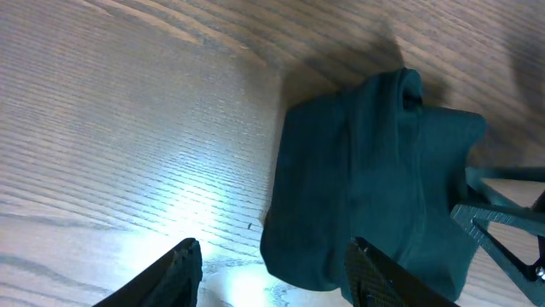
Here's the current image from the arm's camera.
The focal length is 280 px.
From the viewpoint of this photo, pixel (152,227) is 26.0cm away.
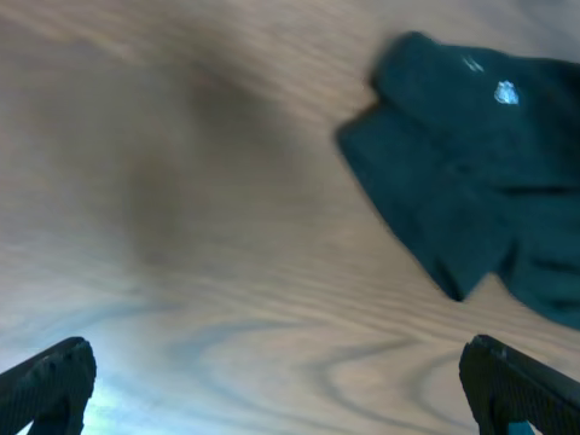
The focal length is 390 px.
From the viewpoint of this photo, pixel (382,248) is 36.9cm away.
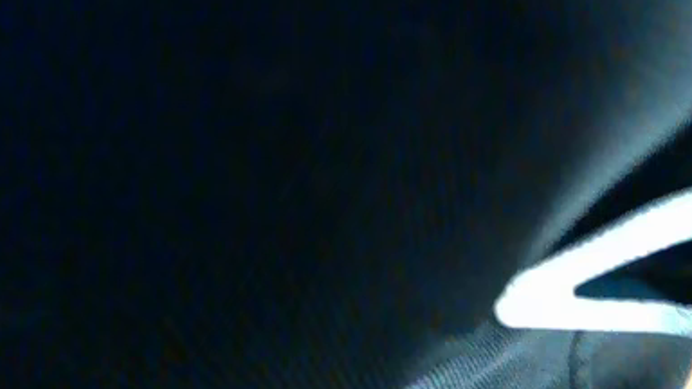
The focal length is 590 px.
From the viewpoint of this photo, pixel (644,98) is 8.9cm away.
